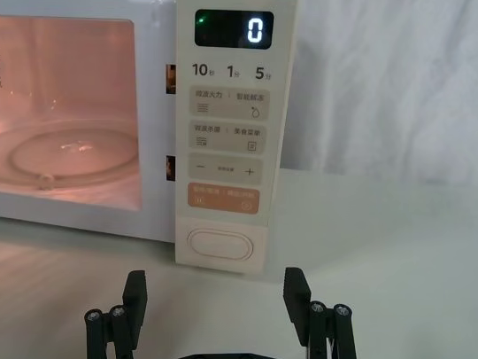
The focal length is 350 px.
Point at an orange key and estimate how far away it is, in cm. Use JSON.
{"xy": [223, 199], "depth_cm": 28.6}
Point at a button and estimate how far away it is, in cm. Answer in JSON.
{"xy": [219, 246], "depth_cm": 30.5}
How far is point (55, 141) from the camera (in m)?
0.489
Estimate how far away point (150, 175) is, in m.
0.297
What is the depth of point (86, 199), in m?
0.359
